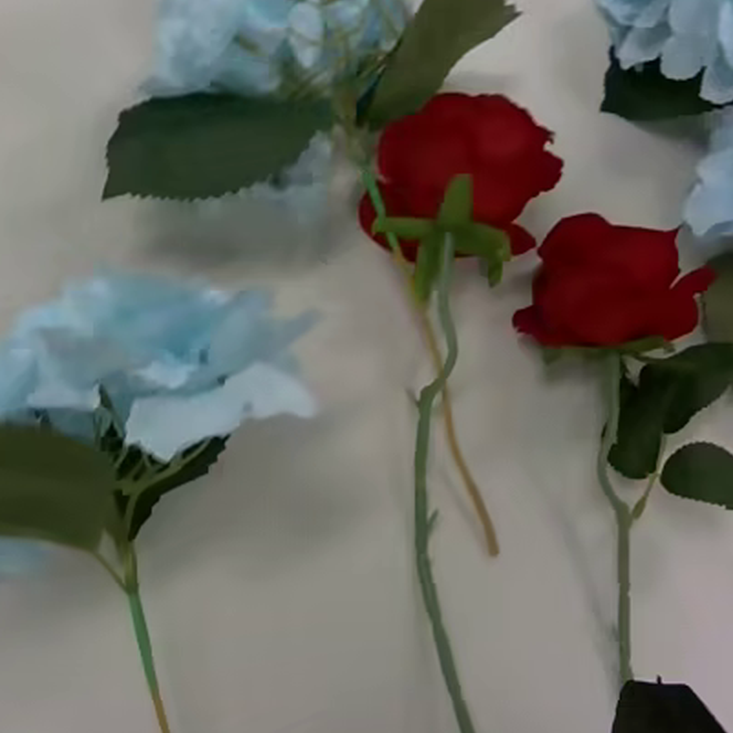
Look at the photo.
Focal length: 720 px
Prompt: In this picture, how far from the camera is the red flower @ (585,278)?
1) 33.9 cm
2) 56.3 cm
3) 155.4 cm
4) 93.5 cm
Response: 1)

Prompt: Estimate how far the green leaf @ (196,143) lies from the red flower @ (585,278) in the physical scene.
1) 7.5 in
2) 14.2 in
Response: 1)

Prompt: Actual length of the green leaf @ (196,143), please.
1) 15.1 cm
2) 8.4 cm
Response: 2)

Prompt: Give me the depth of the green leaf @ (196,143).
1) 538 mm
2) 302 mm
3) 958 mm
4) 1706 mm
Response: 2)

